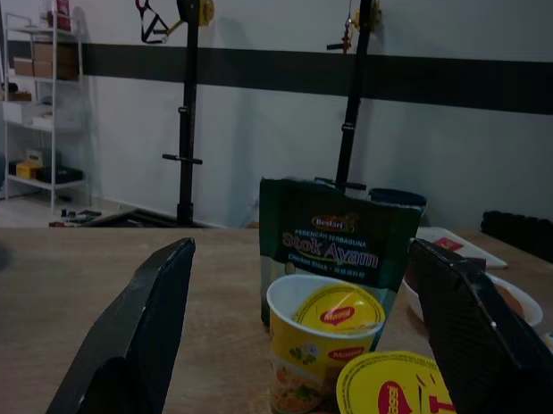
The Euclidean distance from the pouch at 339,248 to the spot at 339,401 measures 171 mm.
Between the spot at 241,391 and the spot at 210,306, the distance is 133 mm.
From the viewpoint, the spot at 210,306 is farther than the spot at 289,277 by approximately 83 mm.
